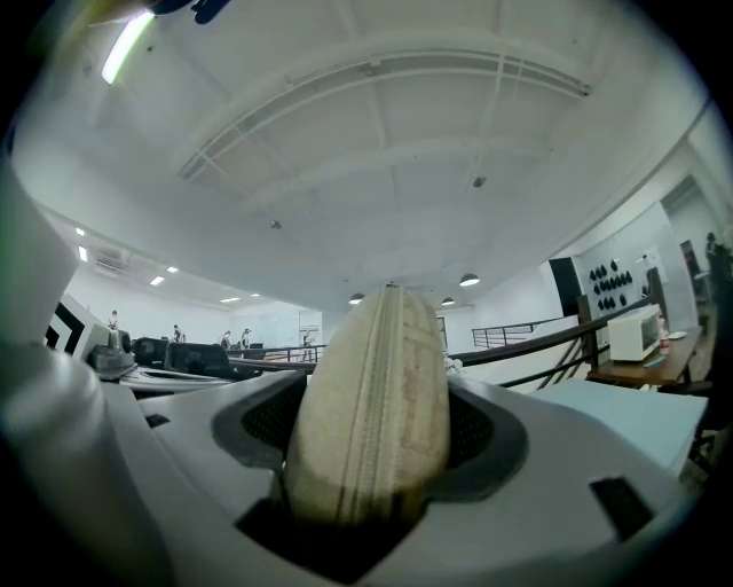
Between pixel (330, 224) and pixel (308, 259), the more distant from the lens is pixel (308, 259).
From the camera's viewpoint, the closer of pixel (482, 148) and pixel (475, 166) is pixel (482, 148).
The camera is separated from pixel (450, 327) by 6.10 meters.
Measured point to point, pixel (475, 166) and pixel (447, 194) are 0.71 meters apart.
